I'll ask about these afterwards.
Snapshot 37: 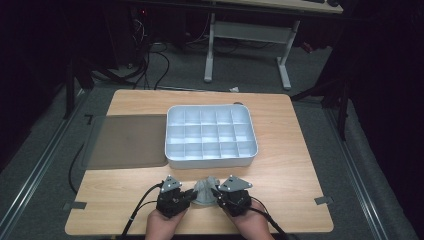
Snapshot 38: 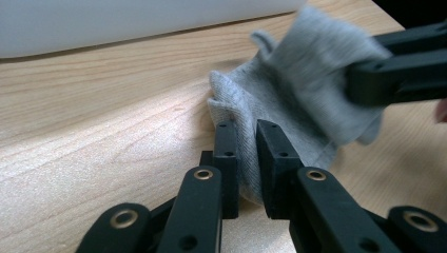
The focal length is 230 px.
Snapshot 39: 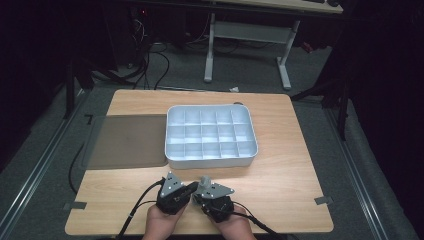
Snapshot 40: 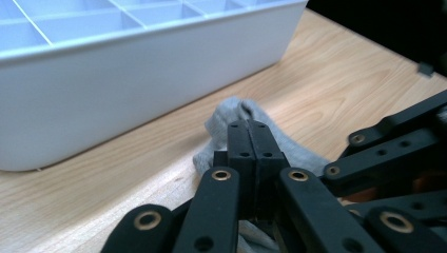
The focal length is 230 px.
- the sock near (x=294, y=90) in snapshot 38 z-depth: 11.2 cm
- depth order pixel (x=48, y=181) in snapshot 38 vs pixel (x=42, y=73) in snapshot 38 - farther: pixel (x=42, y=73) in snapshot 38
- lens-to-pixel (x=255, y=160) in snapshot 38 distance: 9.1 cm
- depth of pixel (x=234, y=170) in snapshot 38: 7.4 cm
